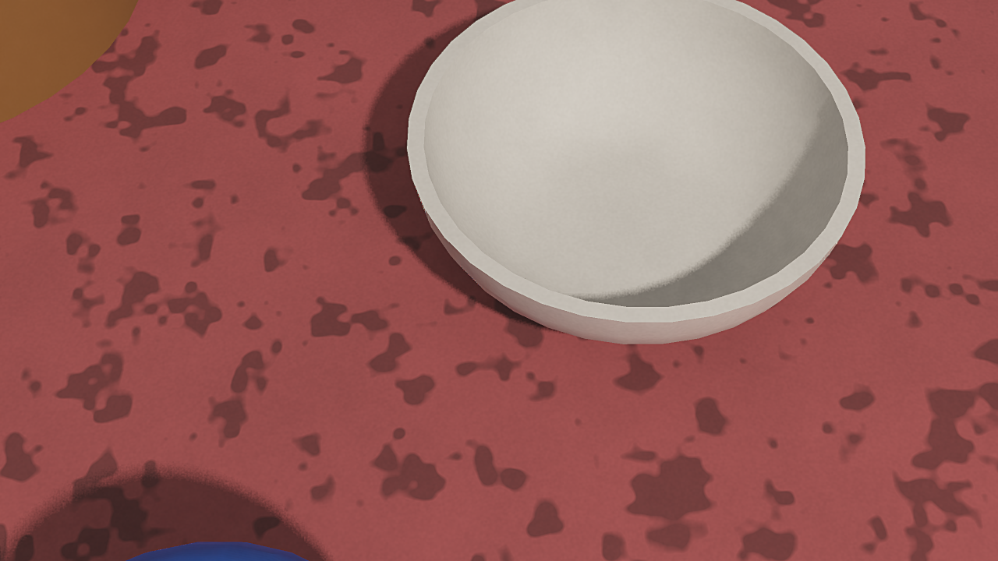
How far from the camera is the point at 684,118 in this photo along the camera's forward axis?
0.851 feet

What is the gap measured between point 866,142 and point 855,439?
0.233ft

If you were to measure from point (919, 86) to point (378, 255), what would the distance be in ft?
0.403

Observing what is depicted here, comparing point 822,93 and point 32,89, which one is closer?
point 822,93

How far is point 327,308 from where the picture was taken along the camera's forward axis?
24.2 centimetres

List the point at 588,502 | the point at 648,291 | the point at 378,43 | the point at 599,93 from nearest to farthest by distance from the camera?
the point at 588,502 → the point at 648,291 → the point at 599,93 → the point at 378,43

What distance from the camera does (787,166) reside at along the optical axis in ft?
0.804

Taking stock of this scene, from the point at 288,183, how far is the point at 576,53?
0.212 feet

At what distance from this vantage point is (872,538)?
0.701 feet

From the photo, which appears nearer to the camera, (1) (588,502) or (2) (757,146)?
(1) (588,502)

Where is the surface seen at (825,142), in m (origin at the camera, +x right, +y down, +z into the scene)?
(0.061, -0.026, 0.236)

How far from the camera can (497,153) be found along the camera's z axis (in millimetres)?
253

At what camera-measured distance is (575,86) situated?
26.0 cm

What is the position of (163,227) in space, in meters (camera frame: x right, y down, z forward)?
(-0.067, -0.011, 0.253)

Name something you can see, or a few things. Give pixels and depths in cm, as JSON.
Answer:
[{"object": "bowl", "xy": [635, 163], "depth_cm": 25.7}]

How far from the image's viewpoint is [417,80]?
27.6cm

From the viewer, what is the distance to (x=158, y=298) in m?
0.243

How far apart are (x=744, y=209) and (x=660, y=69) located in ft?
0.114
